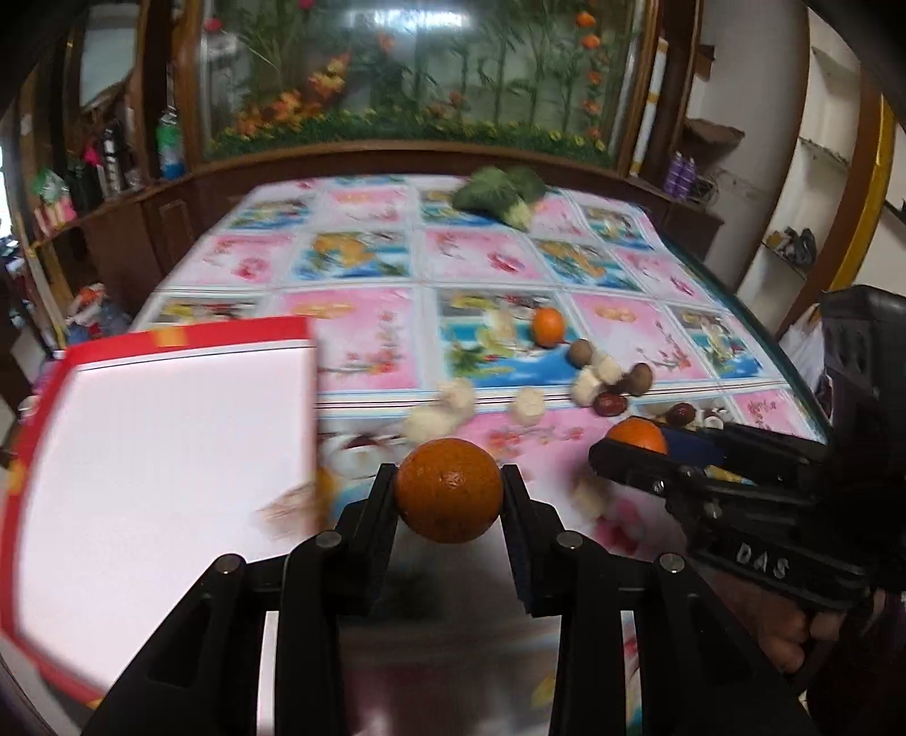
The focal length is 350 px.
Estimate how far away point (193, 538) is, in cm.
13.6
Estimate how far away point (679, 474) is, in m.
0.11
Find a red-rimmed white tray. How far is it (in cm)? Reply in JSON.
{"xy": [158, 443], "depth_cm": 16.7}
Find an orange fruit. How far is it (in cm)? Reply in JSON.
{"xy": [448, 481], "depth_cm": 9.7}
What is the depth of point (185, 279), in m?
0.30
